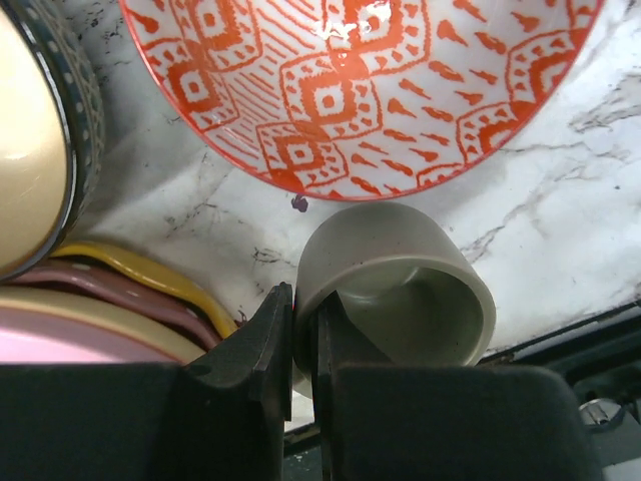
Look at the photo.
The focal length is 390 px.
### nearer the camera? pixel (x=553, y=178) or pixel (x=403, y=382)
pixel (x=403, y=382)

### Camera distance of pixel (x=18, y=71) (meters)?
0.139

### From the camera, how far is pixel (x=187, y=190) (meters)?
0.175

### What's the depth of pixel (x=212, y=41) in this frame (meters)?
0.120

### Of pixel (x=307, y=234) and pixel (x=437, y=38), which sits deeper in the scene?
pixel (x=307, y=234)

